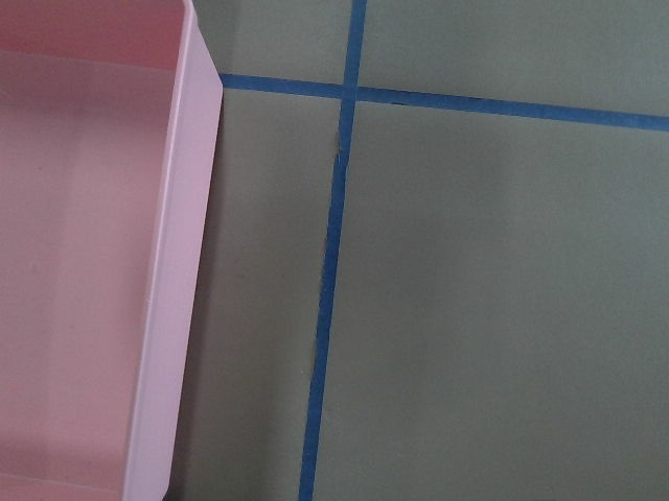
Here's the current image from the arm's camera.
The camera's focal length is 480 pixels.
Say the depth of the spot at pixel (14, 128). 13.8 in.
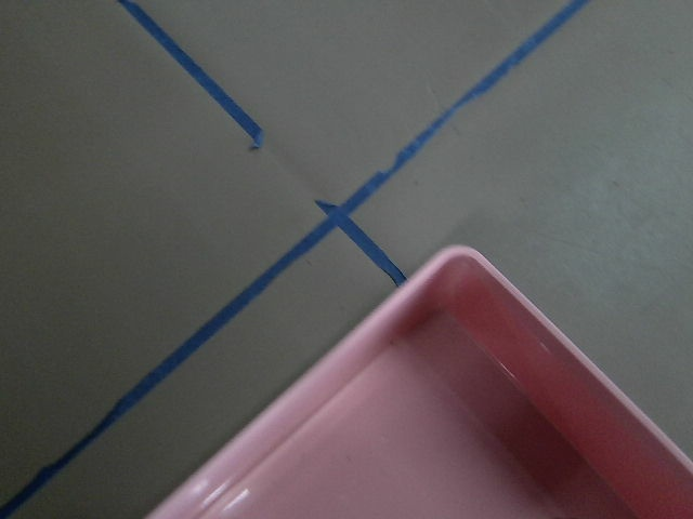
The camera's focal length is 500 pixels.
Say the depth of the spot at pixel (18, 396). 13.6 in.
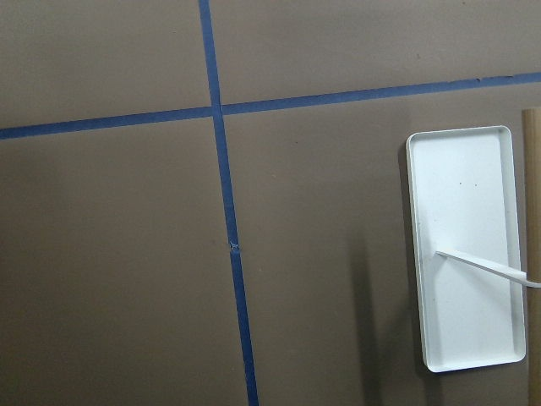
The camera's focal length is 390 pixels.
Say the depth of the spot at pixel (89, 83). 14.8 in.
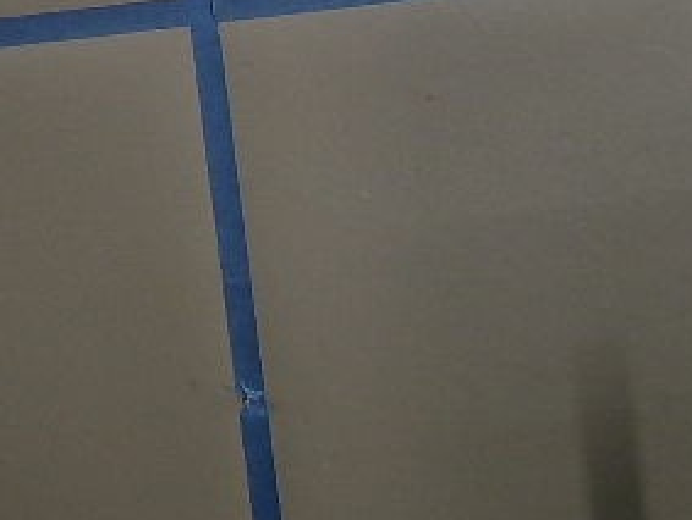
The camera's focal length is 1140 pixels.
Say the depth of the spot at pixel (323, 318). 15.5 in.
